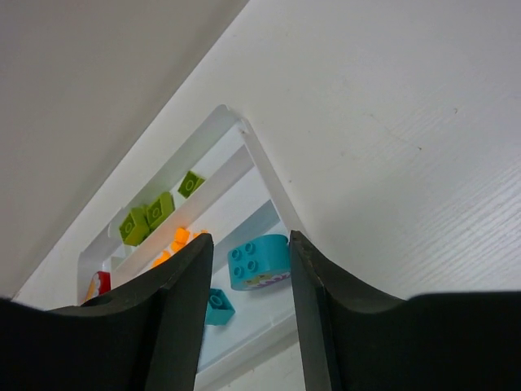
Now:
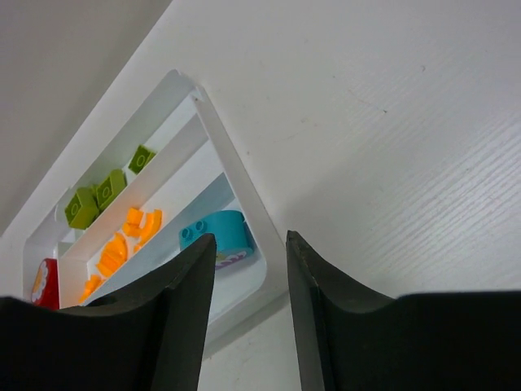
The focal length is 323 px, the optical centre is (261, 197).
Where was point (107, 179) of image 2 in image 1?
[157, 201]
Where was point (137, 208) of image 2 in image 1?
[185, 228]
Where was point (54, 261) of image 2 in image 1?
[107, 274]
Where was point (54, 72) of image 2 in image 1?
[111, 103]
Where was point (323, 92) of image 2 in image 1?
[361, 128]
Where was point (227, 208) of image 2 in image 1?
[273, 231]
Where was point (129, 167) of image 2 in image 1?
[179, 190]
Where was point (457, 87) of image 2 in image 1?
[488, 128]
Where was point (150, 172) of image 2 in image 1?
[198, 196]
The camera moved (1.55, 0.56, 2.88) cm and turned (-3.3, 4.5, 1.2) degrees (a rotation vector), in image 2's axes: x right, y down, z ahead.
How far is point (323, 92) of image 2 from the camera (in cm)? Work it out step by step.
Match in image 1: (361, 128)
Lens distortion: small
Without the rotation = (361, 128) rotated by (3.3, -4.5, -1.2) degrees = (333, 108)
Shift in y = 108 - 92 = 16 px
Pixels from centre = 108 - 197 = -89 px
Depth = (focal length × move down - pixels from centre × move ahead) / shift = (323 × 0.56 - (-89) × 2.88) / 16 = (180.88 - (-256.32)) / 16 = 437.2 / 16 = 27.3 cm
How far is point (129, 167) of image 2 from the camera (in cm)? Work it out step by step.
Match in image 1: (179, 190)
Lens distortion: small
Without the rotation = (179, 190) rotated by (3.3, -4.5, -1.2) degrees = (151, 173)
Shift in x = 151 - 129 = 22 px
Pixels from centre = 151 - 261 = -110 px
Depth = (focal length × move right - pixels from centre × move ahead) / shift = (323 × 1.55 - (-110) × 2.88) / 22 = (500.65 - (-316.8)) / 22 = 817.45 / 22 = 37.2 cm
